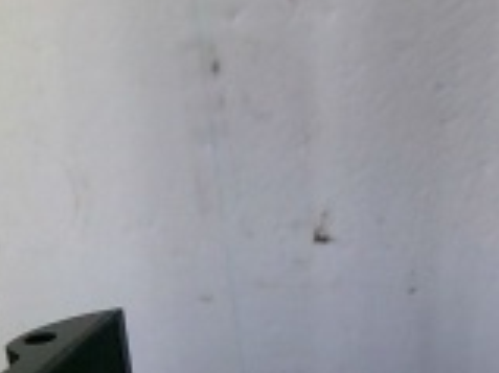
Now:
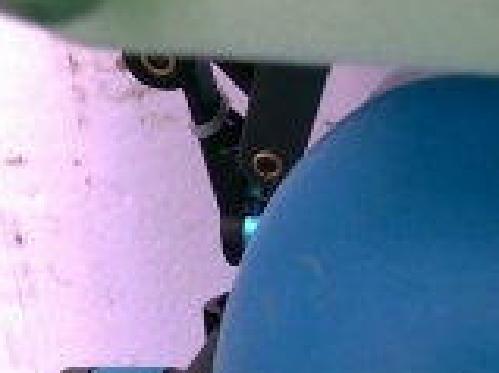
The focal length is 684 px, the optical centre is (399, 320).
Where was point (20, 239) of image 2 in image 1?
[217, 68]
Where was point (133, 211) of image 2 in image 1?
[338, 30]
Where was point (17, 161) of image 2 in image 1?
out of view
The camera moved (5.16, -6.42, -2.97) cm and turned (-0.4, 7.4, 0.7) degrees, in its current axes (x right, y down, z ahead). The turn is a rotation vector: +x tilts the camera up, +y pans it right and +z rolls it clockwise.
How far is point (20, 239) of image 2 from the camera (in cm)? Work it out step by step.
Match in image 1: (217, 68)
Lens distortion: small
With the camera's turn undone = (217, 68) rotated by (0.4, -7.4, -0.7) degrees = (115, 54)
Parallax in y = 54 - 239 = -185 px
Pixels from centre = 54 - 320 = -266 px
Depth = (focal length * move down - pixels from centre * move ahead) / parallax = (684 * (-6.42) - (-266) * (-2.97)) / (-185) = (-4391.28 - 790.02) / (-185) = -5181.3 / (-185) = 28.0 cm
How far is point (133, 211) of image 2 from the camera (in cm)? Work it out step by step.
Match in image 1: (338, 30)
Lens distortion: small
With the camera's turn undone = (338, 30) rotated by (0.4, -7.4, -0.7) degrees = (243, 20)
Parallax in y = 20 - 211 = -191 px
Pixels from centre = 20 - 320 = -300 px
Depth = (focal length * move down - pixels from centre * move ahead) / parallax = (684 * (-6.42) - (-300) * (-2.97)) / (-191) = (-4391.28 - 891) / (-191) = -5282.28 / (-191) = 27.7 cm
